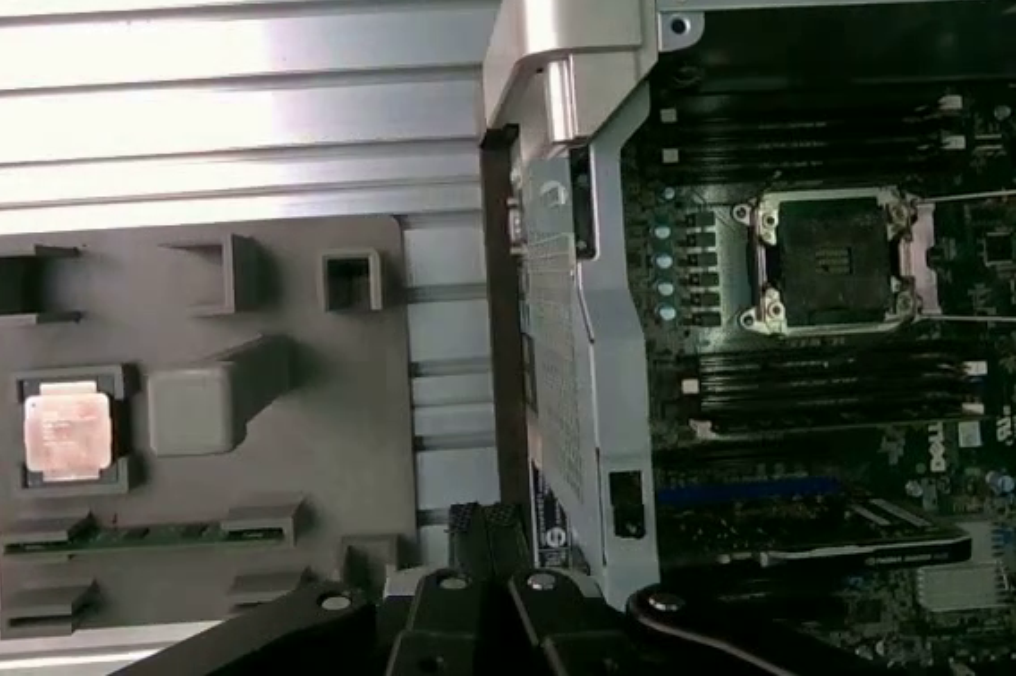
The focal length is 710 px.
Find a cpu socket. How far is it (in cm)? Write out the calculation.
Location: (839, 265)
Opposite edges: (752, 265), (926, 256)
Span in pixels = sqrt((926 - 752)^2 + (265 - 256)^2) = 174 px
Actual span: about 8.8 cm
Depth = focal length * actual span / span in pixels = 710 * 8.8 / 174 = 35.9 cm
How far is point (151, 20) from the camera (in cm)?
38.2
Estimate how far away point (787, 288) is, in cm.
36.5
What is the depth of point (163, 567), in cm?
36.8
